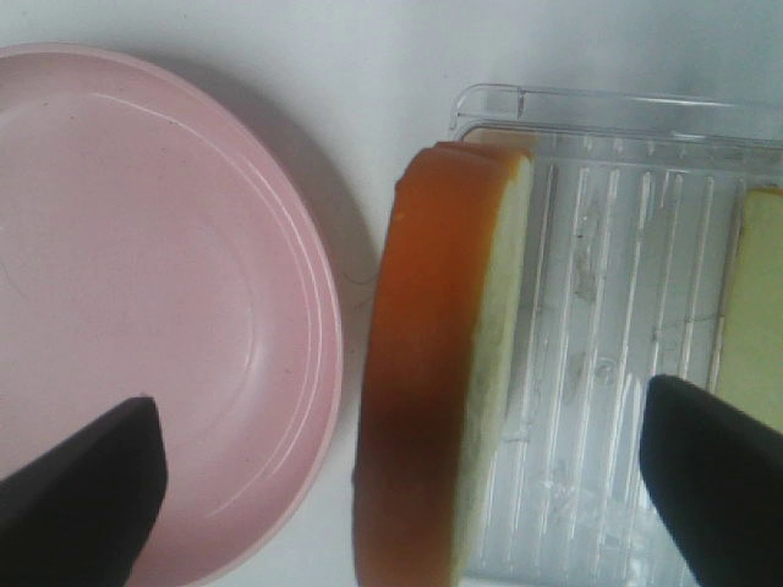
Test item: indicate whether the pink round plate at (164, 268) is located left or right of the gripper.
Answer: Left.
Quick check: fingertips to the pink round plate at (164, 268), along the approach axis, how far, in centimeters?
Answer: Approx. 13.3 centimeters.
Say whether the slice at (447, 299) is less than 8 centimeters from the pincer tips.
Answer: Yes.
